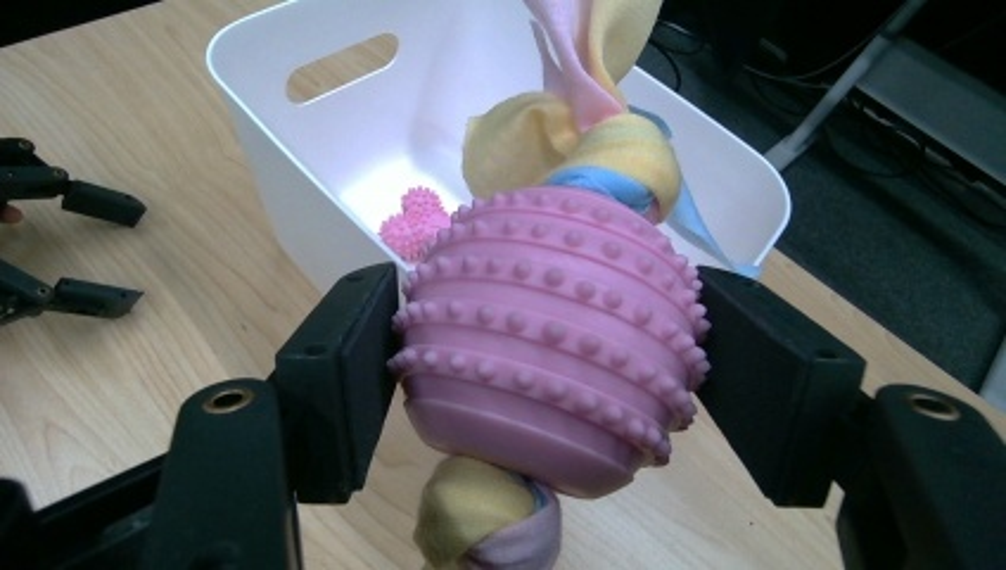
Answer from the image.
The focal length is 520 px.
<question>need width of the pink toy seen at 549,362</question>
<answer>about 5.3 cm</answer>
<question>what depth is the pink toy seen at 549,362 at</question>
<answer>about 7.6 cm</answer>
<question>Checking: how far is the white bin seen at 345,148 from my camera right now?</question>
<answer>about 36.5 cm</answer>
